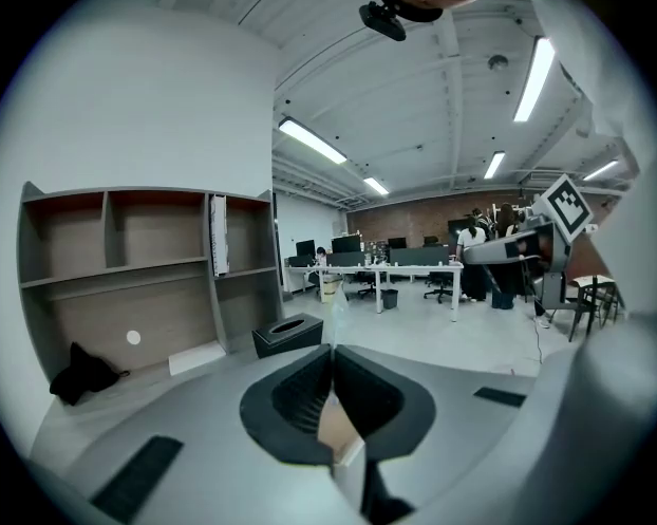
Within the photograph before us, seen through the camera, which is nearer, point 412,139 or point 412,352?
point 412,352

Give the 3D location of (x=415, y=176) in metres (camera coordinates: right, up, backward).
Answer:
(2.269, 2.244, -3.566)

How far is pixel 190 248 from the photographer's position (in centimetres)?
46.0

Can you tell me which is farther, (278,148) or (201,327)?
(278,148)

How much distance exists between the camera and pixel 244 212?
0.62 metres

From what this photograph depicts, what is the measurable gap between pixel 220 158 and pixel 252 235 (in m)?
0.36

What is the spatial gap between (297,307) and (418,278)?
12.302 ft

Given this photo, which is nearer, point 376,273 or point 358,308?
point 376,273

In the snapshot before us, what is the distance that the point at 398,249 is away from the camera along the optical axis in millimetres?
2176

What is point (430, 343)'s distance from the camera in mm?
1425

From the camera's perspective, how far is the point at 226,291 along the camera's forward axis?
0.55m

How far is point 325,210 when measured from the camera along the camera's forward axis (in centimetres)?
534.2

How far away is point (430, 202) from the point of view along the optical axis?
4.24 m

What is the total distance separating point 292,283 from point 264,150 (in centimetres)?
375.2

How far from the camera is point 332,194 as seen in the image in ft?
15.44

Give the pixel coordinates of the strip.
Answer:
[333,323]

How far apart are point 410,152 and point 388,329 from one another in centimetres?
320.7

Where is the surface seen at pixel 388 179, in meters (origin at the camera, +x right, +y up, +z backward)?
(1.567, 2.203, -3.769)
